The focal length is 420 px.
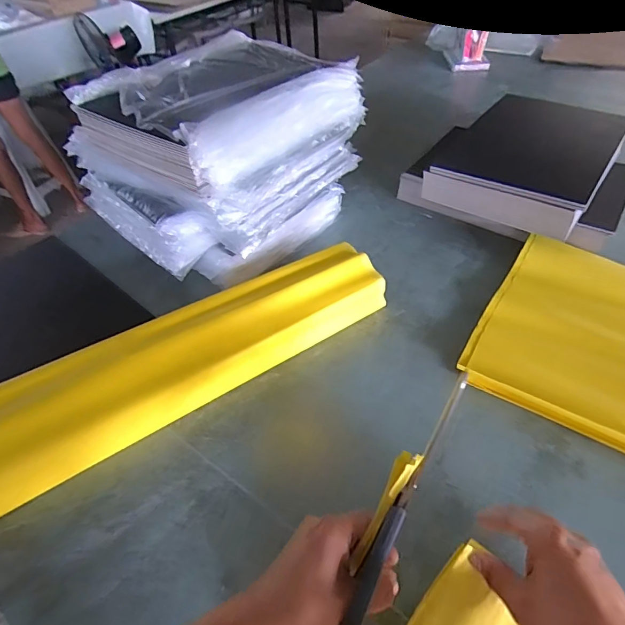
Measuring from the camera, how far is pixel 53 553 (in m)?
0.46

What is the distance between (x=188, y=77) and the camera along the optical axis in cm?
73.6

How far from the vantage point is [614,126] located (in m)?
0.81

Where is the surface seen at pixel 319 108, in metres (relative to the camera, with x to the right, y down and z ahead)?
(0.011, -0.343, 0.700)

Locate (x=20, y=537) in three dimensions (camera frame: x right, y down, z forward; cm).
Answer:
(-33.5, 25.8, 47.8)

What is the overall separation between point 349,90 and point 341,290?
0.38 metres

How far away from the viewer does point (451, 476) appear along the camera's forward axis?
18.39 inches

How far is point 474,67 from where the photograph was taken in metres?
1.48

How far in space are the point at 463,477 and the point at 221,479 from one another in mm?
282

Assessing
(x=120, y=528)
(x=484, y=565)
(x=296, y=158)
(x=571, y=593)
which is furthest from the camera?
(x=296, y=158)

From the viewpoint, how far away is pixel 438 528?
0.45 meters

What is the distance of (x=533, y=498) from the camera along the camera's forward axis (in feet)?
1.52

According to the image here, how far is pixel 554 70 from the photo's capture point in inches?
57.32

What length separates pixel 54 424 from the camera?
509mm

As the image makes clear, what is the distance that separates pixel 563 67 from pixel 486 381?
1.48 meters

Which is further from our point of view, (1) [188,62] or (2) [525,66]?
(2) [525,66]

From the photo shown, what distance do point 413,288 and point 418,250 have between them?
0.351ft

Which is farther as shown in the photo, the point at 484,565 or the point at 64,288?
the point at 64,288

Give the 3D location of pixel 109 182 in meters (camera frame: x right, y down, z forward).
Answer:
(-0.373, -0.239, 0.766)

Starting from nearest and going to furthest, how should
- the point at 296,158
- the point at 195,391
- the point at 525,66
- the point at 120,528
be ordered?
the point at 120,528 → the point at 195,391 → the point at 296,158 → the point at 525,66

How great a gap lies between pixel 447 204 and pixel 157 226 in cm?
51.6

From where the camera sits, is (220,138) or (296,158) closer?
(220,138)

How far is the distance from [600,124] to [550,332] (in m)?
0.51
